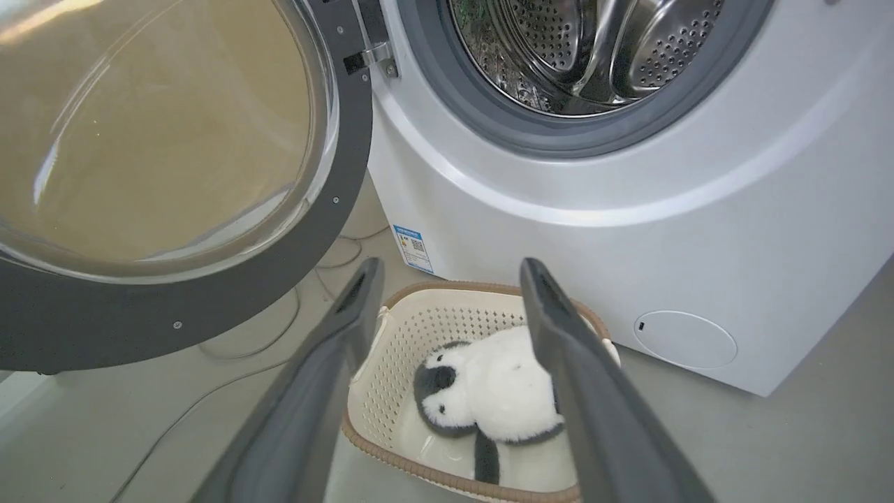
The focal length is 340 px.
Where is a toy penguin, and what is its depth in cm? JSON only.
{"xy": [482, 383], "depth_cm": 41.6}
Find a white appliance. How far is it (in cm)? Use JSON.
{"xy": [690, 189], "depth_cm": 32.7}
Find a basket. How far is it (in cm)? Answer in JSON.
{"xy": [436, 313], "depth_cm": 53.0}
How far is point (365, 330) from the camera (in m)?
0.088
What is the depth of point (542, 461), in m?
0.412
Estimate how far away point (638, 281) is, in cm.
41.1
